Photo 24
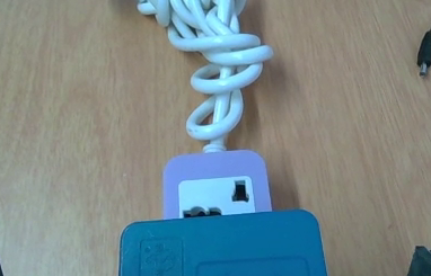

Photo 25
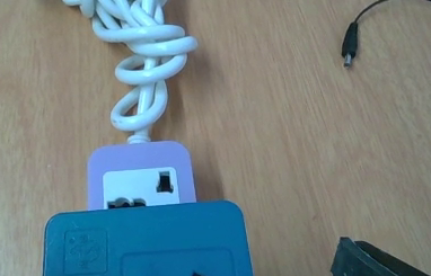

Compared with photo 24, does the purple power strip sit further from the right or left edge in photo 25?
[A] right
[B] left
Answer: A
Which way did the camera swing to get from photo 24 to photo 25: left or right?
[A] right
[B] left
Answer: A
